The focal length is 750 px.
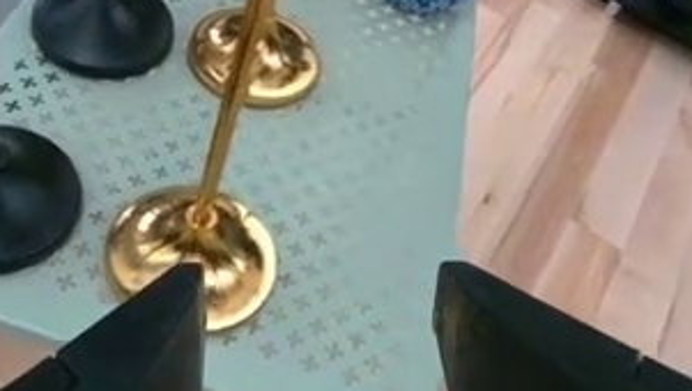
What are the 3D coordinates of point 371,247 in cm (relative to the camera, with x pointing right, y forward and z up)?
(1.0, 32.3, -2.2)

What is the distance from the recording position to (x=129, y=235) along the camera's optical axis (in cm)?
28.2

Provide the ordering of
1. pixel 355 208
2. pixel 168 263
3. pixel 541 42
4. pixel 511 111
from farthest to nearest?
pixel 541 42 > pixel 511 111 > pixel 355 208 > pixel 168 263

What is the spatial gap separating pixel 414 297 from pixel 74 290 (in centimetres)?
13.7

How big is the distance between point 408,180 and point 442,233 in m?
0.031

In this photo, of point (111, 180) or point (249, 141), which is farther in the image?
point (249, 141)

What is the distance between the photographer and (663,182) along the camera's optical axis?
0.638 metres

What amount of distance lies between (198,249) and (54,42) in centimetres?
12.9

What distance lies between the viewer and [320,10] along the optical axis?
409mm

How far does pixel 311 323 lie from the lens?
292mm

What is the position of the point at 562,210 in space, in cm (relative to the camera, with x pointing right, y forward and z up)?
(16.2, 58.8, -1.1)

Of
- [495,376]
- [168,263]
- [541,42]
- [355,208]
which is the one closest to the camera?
[495,376]

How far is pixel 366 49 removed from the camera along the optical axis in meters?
0.401

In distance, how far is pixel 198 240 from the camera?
0.923 ft

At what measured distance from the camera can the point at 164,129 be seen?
330 millimetres

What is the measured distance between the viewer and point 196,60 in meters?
0.357

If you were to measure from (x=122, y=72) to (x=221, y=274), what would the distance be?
118 mm

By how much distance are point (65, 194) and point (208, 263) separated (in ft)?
0.208

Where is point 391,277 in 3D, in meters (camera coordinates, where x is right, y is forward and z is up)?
(0.018, 0.317, -0.034)

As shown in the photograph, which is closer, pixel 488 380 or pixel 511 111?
pixel 488 380

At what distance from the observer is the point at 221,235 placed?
11.26 inches

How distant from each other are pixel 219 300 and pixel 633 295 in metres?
0.375

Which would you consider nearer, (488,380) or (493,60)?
(488,380)
